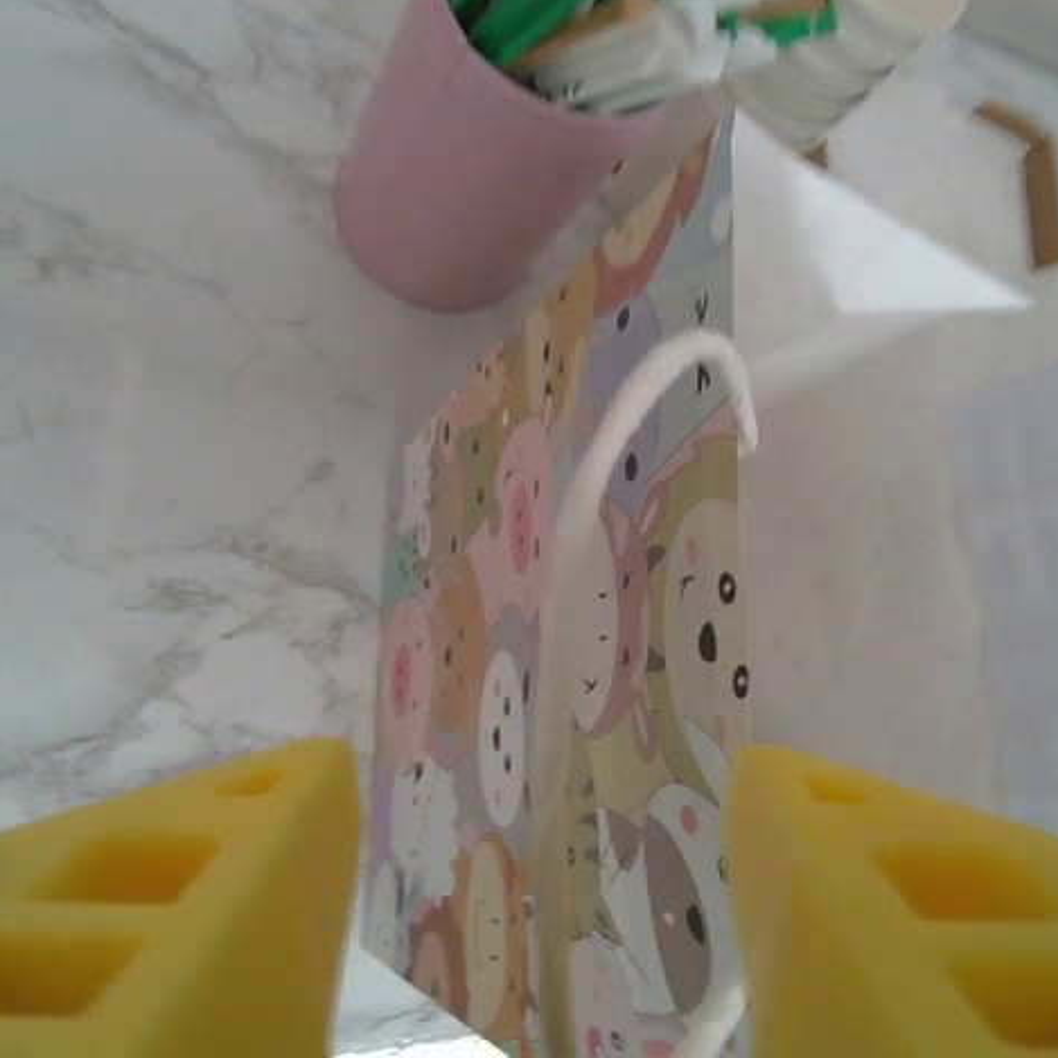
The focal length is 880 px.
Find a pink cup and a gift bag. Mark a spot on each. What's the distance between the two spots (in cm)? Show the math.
Pink cup: pixel (465, 168), depth ≈ 33.8 cm
Gift bag: pixel (653, 673), depth ≈ 18.1 cm
Difference in the image plane ≈ 17.4 cm
Depth difference = 33.8 − 18.1 = 15.7 cm
Straight-line distance = √(difference in the image plane² + depth difference²) = √(17.4² + 15.7²) = 23.4 cm
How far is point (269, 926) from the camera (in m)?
0.067
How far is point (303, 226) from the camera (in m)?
0.422
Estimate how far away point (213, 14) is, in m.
0.426
